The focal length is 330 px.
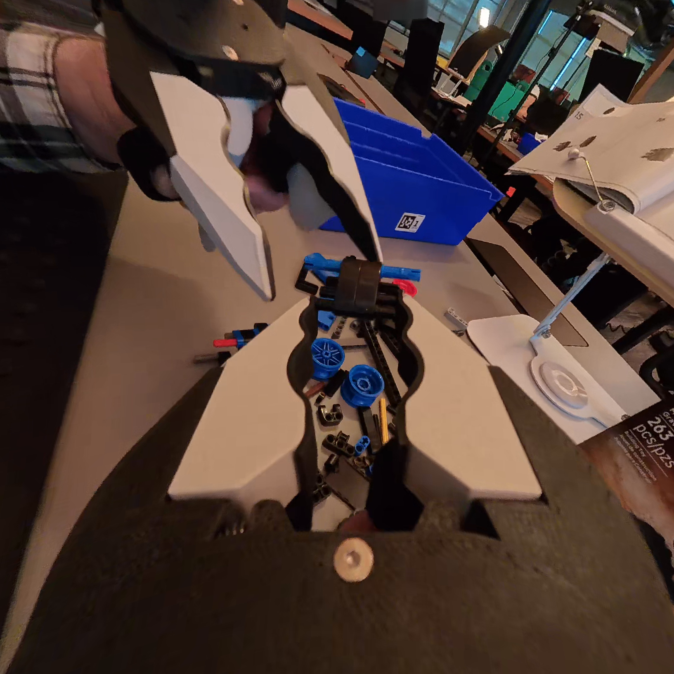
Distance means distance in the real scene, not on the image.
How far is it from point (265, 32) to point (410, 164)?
51.1cm

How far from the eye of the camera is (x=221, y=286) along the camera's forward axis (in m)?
0.305

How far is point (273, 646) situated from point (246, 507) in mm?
25

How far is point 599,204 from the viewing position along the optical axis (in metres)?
0.284

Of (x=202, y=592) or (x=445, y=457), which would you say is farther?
(x=445, y=457)

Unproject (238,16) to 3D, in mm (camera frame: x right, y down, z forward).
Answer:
(-48, -159, 165)

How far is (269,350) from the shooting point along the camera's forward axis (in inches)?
3.93

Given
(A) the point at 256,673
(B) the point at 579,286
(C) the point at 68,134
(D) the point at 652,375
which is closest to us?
(A) the point at 256,673

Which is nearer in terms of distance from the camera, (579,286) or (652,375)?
(579,286)

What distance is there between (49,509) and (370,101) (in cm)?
111.3

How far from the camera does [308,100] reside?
6.81 inches

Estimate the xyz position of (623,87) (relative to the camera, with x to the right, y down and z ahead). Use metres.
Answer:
(1.320, -1.146, 1.423)

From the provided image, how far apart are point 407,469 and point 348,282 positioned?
2.88 inches

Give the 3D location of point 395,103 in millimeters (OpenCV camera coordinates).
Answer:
(197, -775, 1077)

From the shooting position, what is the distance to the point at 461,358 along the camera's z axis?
95 millimetres

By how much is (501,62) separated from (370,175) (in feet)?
2.745

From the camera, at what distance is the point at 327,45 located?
4.591ft

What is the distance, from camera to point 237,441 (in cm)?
7.3

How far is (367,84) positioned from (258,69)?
121.8cm

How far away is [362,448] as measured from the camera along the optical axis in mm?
240

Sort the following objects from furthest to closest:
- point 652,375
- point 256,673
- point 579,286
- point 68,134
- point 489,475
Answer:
point 652,375, point 579,286, point 68,134, point 489,475, point 256,673

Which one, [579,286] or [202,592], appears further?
[579,286]

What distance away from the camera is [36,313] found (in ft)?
0.696
